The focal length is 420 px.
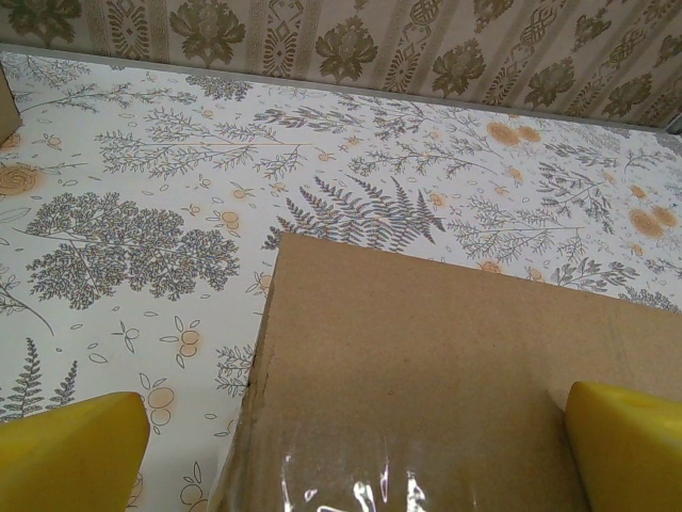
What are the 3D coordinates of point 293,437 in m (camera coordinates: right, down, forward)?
(-0.009, 0.032, 0.074)

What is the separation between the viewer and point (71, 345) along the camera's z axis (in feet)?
0.742

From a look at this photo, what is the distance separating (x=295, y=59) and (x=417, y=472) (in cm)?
44.9

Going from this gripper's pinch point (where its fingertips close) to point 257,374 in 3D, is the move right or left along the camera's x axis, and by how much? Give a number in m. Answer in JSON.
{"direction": "left", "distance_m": 0.019}

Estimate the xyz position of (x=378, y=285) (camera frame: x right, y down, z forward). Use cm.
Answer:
(0.8, 0.7, 10.0)

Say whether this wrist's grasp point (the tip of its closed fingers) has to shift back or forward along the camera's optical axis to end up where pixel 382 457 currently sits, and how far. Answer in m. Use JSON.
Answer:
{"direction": "back", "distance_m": 0.018}

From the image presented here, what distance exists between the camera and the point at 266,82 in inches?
16.61

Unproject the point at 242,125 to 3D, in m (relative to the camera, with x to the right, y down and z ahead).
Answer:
(-0.090, -0.116, 0.366)

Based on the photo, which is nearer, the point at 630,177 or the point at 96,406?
the point at 96,406

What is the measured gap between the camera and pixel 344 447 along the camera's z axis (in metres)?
0.075

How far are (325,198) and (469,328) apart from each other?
255mm

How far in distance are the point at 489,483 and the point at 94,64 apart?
0.431 metres

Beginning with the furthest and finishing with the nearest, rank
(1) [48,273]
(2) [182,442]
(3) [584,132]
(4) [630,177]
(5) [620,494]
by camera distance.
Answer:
(3) [584,132]
(4) [630,177]
(1) [48,273]
(2) [182,442]
(5) [620,494]

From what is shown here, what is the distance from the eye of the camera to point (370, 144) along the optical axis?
1.310 ft

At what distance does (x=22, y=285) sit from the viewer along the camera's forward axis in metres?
0.237

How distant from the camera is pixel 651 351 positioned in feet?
0.358

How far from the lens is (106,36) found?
38.7 cm

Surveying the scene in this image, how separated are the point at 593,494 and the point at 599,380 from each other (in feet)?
0.084

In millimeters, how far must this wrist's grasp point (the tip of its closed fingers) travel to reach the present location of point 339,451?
20

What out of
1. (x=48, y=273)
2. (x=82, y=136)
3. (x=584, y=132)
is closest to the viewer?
(x=48, y=273)

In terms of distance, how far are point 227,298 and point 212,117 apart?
180 mm

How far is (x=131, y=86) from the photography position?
356 millimetres

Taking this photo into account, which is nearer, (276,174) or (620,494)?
(620,494)

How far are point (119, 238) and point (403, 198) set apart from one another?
22.5cm

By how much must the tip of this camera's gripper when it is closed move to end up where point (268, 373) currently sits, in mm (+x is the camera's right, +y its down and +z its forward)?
(-17, -12, -14)

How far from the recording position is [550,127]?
51.7cm

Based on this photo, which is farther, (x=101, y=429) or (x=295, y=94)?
(x=295, y=94)
